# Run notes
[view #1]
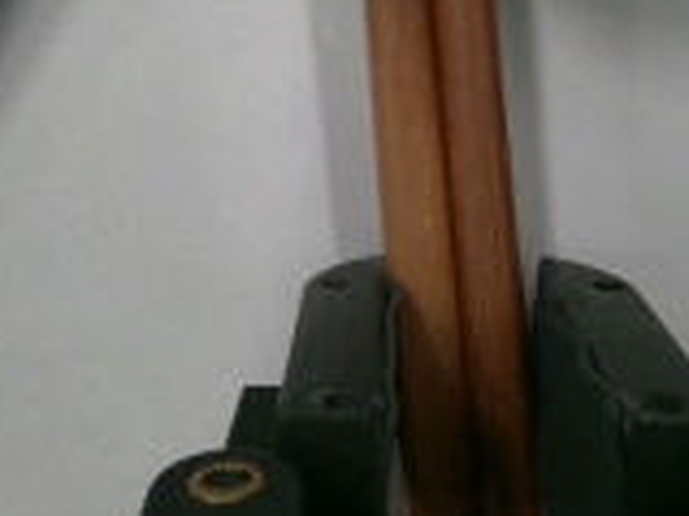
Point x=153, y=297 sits 11.1 cm from the camera.
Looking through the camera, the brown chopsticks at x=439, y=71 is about 8.6 cm away.
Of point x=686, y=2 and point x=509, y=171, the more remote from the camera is point x=686, y=2.
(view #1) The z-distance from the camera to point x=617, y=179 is 11.0 cm.
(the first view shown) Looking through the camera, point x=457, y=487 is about 8.3 cm away.
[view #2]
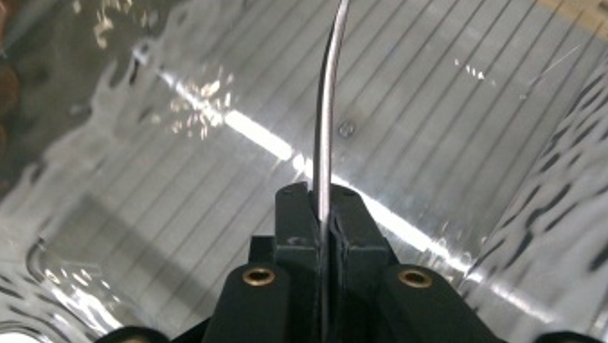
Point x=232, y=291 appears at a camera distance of 6.4 cm.
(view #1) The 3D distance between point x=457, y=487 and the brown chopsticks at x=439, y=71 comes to 3.7 cm.
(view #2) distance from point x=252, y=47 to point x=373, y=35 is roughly 5.7 cm
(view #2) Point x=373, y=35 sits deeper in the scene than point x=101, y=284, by 3.8 cm.
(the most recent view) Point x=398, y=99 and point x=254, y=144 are 6.8 cm apart.
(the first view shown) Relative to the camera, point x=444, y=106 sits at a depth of 8.5 cm.
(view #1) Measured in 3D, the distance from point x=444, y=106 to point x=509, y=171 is 0.8 cm.
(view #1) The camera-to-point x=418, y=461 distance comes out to 8.3 cm.
